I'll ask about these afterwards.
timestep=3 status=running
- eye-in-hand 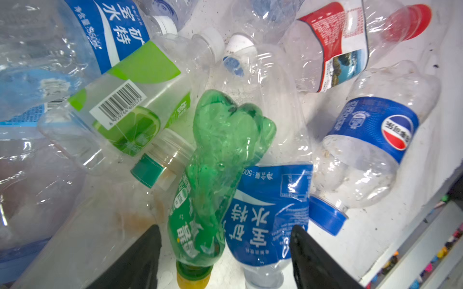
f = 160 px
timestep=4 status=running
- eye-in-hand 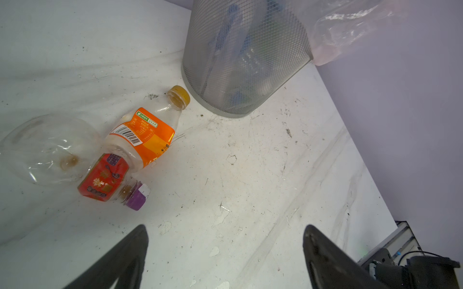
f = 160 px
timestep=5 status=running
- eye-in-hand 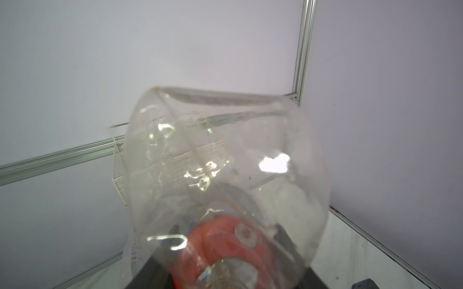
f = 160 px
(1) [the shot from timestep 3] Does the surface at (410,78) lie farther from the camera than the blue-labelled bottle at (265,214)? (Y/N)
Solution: Y
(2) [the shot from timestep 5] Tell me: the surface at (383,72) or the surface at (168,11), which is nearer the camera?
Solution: The surface at (168,11)
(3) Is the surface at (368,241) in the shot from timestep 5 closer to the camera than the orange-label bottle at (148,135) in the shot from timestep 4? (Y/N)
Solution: N
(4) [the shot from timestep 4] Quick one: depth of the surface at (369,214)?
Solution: 484mm
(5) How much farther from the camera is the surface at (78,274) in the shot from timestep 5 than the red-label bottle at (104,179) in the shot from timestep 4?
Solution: 356mm
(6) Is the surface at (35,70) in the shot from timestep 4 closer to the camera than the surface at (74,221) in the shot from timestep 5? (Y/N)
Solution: Y
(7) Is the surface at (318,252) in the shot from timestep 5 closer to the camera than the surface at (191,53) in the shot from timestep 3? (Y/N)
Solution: N
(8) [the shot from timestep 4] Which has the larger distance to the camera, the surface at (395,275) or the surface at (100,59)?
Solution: The surface at (395,275)
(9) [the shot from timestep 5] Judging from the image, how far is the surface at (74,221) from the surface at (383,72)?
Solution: 992mm
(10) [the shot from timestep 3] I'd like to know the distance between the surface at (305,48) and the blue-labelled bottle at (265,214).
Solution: 139mm
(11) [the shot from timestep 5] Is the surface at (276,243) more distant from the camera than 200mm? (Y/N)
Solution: N
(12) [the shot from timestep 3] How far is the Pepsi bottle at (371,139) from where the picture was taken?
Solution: 137mm
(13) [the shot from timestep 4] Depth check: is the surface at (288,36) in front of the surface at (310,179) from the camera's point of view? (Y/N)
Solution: Y
